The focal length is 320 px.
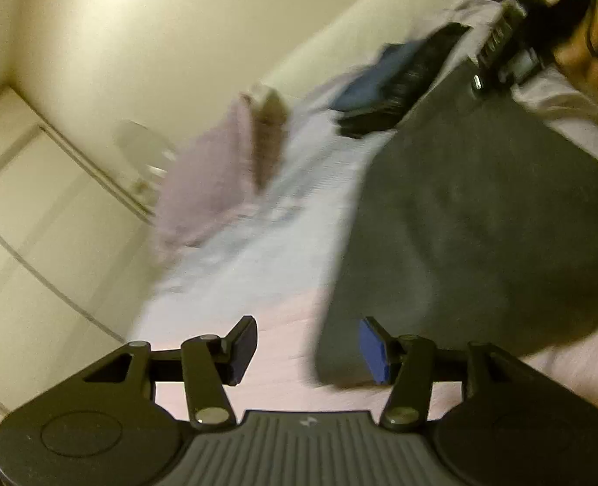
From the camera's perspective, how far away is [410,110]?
1.608ft

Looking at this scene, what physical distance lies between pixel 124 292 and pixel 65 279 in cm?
42.9

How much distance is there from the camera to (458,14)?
546 mm

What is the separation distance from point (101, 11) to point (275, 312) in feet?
5.681

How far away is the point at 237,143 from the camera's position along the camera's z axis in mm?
914

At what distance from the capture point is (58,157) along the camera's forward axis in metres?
1.862

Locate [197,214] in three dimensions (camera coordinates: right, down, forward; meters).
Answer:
(-0.328, -0.092, 1.011)

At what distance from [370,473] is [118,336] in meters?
2.172

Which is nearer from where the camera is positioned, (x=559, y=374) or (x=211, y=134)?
(x=559, y=374)

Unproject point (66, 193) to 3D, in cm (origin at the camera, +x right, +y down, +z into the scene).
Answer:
(-166.4, -35.6, 184.6)

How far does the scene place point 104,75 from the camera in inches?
55.69

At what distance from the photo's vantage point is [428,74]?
1.549 ft

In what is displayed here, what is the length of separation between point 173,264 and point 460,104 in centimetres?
106.8

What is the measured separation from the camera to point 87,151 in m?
1.949

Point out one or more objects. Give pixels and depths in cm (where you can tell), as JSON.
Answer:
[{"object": "bed", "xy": [236, 271], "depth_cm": 68.7}, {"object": "pink pillow", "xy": [210, 176], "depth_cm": 95.4}, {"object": "dark garment", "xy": [480, 245]}]

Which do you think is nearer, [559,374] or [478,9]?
[559,374]

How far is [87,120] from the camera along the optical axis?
1.704 m
